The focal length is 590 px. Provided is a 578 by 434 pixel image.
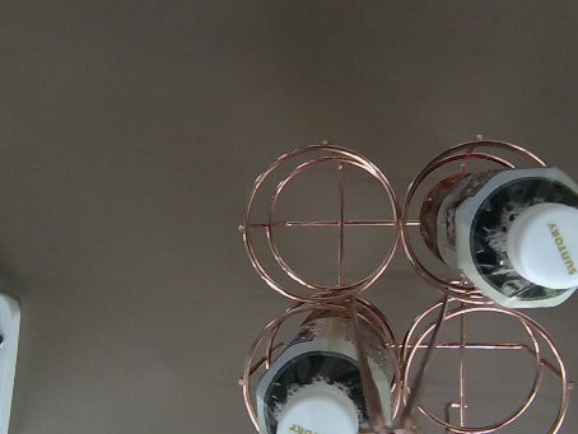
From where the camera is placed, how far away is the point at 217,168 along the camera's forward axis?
534 millimetres

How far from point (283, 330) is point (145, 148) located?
20.5 centimetres

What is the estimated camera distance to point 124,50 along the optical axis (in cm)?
55.2

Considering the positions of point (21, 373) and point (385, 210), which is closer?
point (385, 210)

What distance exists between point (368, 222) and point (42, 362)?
1.077ft

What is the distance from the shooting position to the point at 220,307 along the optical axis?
53.2cm

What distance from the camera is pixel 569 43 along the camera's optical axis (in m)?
0.474

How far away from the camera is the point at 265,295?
524mm

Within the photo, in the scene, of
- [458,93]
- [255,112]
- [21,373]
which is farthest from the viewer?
[21,373]

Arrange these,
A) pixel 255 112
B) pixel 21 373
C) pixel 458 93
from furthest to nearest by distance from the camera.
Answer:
pixel 21 373 > pixel 255 112 > pixel 458 93

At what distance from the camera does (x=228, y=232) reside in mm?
531

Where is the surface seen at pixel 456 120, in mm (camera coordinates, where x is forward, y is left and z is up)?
(492, -142, 82)

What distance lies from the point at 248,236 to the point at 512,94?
0.255 meters

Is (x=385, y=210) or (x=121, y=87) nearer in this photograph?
(x=385, y=210)

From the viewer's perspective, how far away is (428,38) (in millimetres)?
497

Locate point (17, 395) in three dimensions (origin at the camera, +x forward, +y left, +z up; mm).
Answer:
(572, 252, -166)

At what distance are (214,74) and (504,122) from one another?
25.6 centimetres

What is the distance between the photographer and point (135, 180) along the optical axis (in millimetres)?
549

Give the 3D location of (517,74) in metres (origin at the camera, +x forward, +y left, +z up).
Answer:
(0.482, -0.191, 0.119)

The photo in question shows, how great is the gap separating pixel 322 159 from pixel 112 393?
0.938 feet

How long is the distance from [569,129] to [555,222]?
31.2 cm

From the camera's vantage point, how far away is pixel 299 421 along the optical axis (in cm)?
21.7

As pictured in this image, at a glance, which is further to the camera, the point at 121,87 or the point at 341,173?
the point at 121,87
